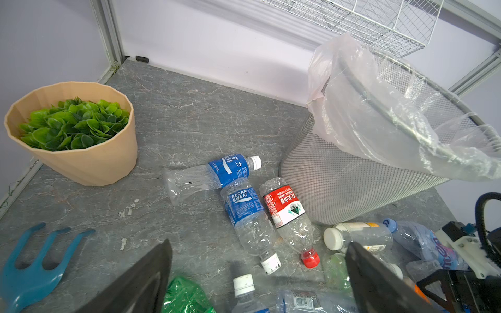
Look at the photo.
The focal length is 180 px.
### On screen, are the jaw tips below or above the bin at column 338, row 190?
Below

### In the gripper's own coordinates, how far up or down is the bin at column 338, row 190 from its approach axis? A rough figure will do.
106 millimeters down

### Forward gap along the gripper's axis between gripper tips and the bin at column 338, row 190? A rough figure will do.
Approx. 190 millimeters

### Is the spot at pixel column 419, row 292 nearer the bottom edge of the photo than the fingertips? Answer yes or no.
Yes

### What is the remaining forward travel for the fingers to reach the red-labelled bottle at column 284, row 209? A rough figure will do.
Approx. 204 millimeters

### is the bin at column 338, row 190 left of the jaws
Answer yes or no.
No

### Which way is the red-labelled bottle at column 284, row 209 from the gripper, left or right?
Right

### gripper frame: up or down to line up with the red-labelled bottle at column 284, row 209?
Down

